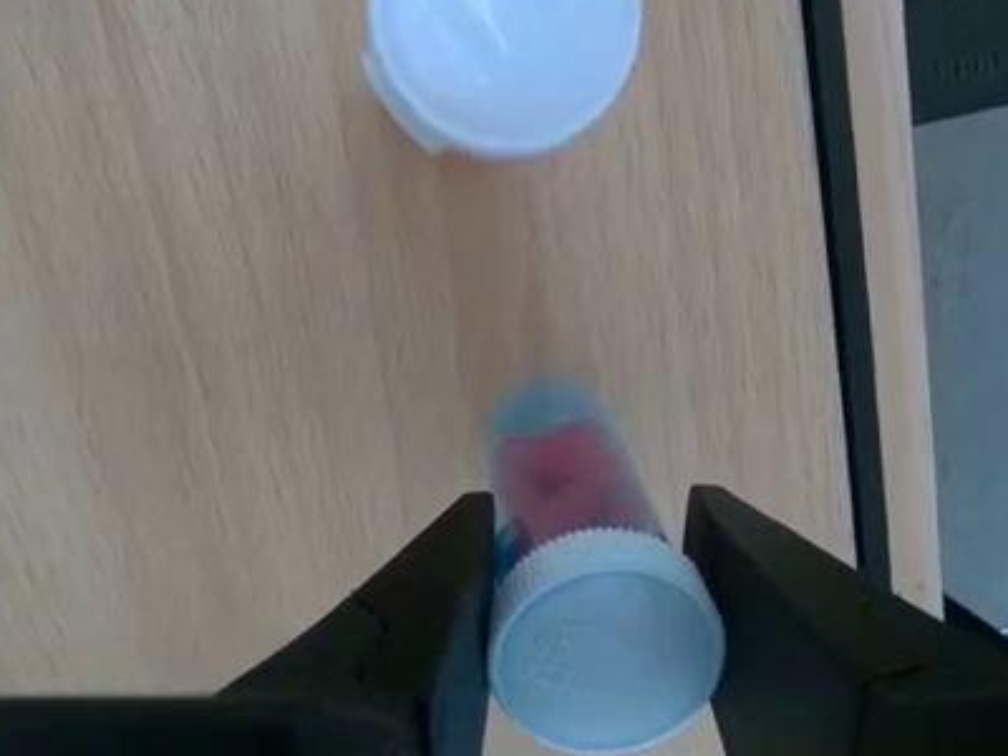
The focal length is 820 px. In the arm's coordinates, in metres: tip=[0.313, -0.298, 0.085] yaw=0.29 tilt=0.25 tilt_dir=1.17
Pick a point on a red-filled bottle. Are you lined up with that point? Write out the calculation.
Red-filled bottle: pixel (585, 590)
Spot straight below the gripper: (584, 522)
Error right in the image ~ -0.006 m
Error up in the image ~ 0.002 m
Image right, in the arm's axes = (cos(yaw), sin(yaw)) = (cos(0.29), sin(0.29)) = (0.958, 0.286)
Image up, in the arm's axes = (-sin(yaw), cos(yaw)) = (-0.286, 0.958)
Move = error right * image right + error up * image up = -0.006 * (0.958, 0.286) + 0.002 * (-0.286, 0.958) = (-0.006, 0.000) m
New position = tip + move = (0.313, -0.298) + (-0.006, 0.000) = (0.307, -0.298) m
Length of the move = sqrt((-0.006)**2 + 0.000**2) = 0.006 m
Lined up (within 0.02 m)? 0.006 < 0.02, so yes
